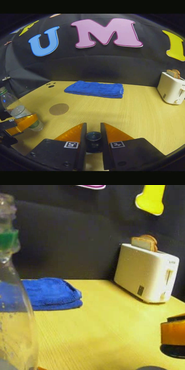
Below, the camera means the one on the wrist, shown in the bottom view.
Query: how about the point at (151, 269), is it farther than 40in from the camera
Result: No
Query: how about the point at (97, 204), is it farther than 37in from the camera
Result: No
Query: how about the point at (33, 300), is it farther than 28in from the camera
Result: No
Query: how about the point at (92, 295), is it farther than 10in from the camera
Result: Yes
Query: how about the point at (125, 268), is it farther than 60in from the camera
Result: No
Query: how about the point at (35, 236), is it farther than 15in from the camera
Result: Yes
